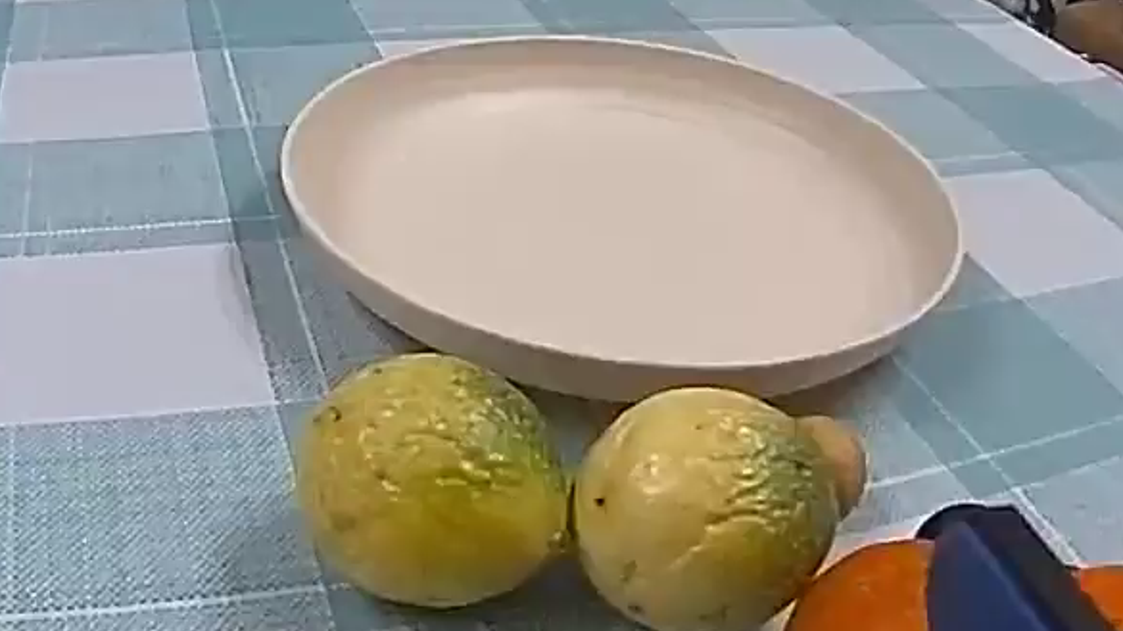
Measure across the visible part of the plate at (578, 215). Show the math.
True size ≈ 17.4 cm
Edge pixels: (292, 207), (958, 232)
Size in the image = sqrt((958 - 292)^2 + (232 - 207)^2) = 666 px
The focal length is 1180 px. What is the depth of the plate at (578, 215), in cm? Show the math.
Depth = focal length * true size / size in the image = 1180 * 17.4 / 666 = 30.8 cm
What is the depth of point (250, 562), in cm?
21.6
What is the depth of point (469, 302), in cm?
29.1
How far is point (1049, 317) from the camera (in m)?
0.302
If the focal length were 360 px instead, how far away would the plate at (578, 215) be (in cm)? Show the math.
Depth = focal length * true size / size in the image = 360 * 17.4 / 666 = 9.4 cm
